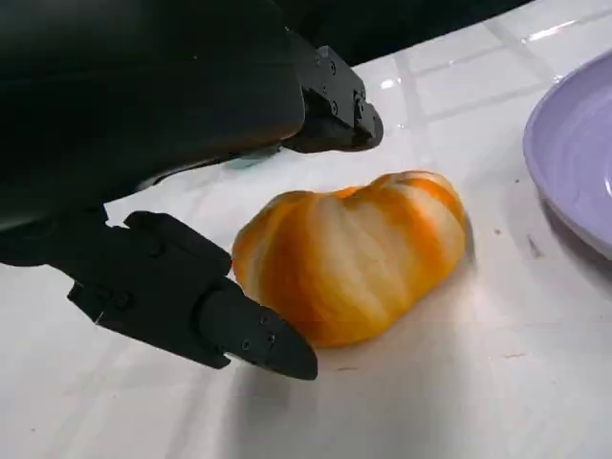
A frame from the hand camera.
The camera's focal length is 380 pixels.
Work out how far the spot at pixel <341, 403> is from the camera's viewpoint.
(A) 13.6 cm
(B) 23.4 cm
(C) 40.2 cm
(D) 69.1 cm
A
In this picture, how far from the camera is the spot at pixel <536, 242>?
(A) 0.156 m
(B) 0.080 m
A
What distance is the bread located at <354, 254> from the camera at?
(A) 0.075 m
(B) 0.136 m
B
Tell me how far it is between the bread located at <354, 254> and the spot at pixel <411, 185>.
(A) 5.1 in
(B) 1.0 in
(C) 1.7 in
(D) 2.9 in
C
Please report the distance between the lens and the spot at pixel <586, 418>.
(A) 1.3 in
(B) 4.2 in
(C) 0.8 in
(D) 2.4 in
B
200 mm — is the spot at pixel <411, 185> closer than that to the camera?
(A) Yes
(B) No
A
